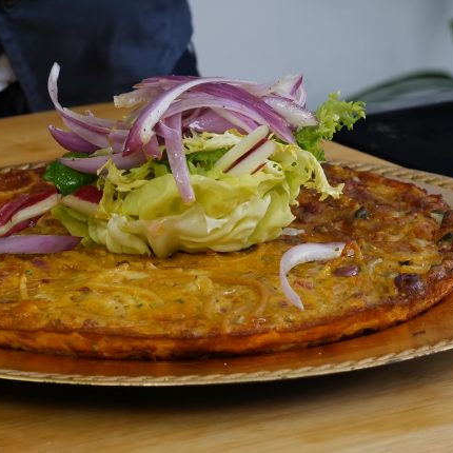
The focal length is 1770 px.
* **the crispy golden crust depth from viewpoint:** 718 mm
* **camera-to-salad garnish distance:** 753 mm
* **camera-to-red onion slice @ (6, 244) distance:** 771 mm
* **distance camera to the sliced red onion pile @ (179, 118):** 767 mm
* **depth to pixel (358, 301):** 704 mm
* **depth of pixel (152, 302):** 701 mm
* **sensor-to-green lettuce @ (218, 194) distance:** 756 mm
